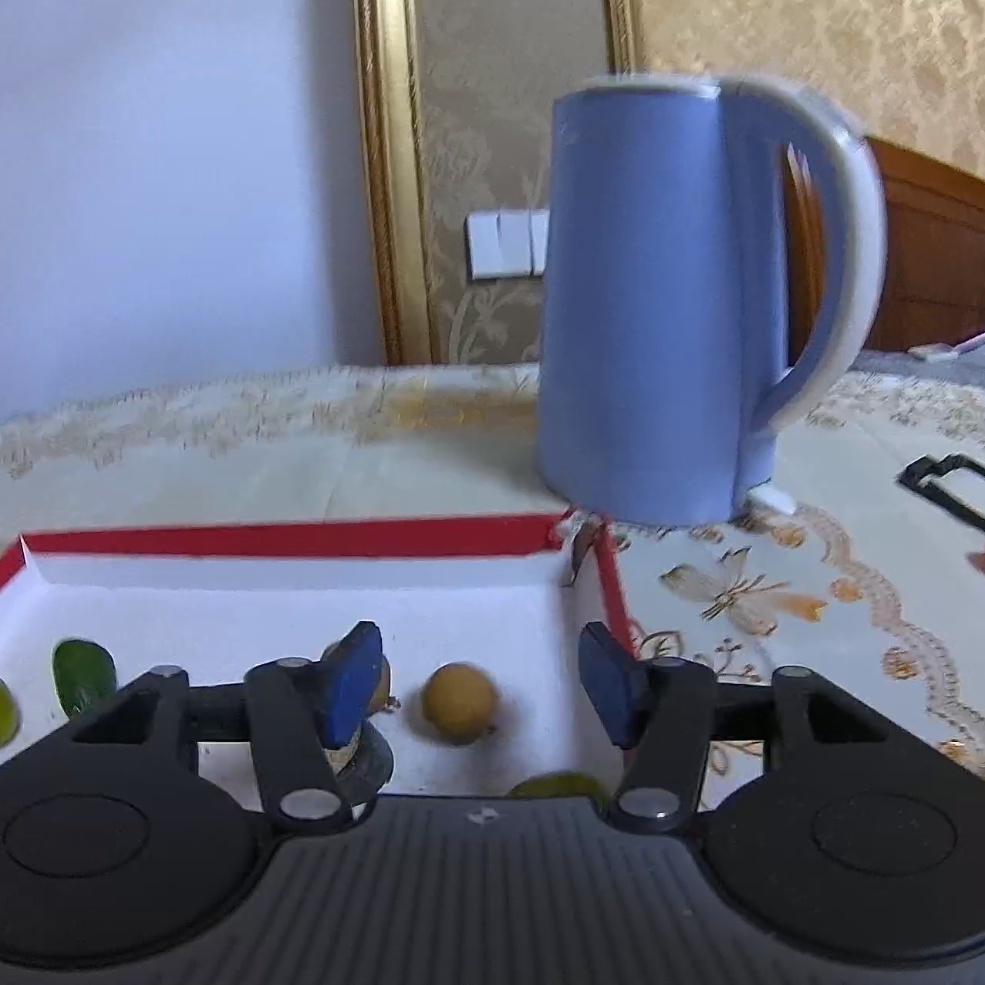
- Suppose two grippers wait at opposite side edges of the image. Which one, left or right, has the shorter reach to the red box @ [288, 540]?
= left
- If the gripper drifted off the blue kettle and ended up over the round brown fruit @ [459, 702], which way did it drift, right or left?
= left
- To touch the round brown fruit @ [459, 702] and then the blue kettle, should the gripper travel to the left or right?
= right
